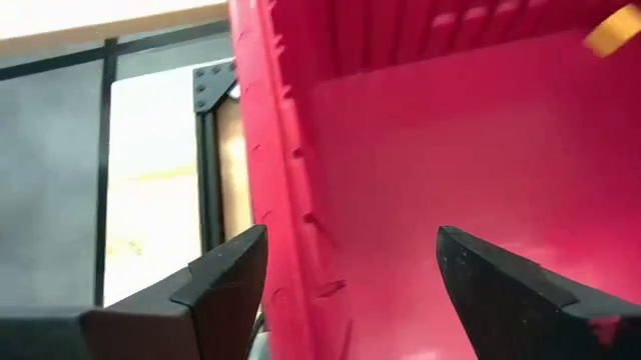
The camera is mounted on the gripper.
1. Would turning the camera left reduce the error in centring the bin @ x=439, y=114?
No.
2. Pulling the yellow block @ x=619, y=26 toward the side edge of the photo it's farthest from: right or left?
Left.
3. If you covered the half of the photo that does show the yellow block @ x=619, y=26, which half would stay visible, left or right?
Left.
